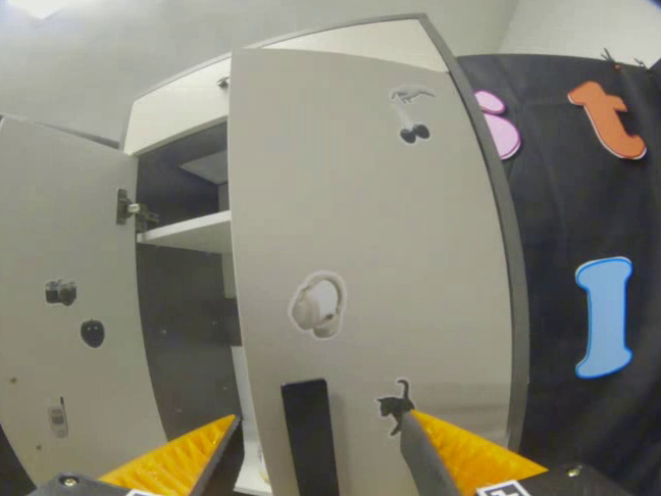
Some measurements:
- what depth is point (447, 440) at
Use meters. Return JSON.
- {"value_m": 0.103}
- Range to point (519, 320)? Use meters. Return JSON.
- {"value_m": 0.274}
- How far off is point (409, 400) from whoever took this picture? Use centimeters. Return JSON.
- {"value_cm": 23.0}
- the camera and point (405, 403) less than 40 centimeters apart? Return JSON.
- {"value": true}
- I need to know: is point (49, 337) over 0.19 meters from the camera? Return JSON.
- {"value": true}
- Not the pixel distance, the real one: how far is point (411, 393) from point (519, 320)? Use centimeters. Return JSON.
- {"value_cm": 13.8}
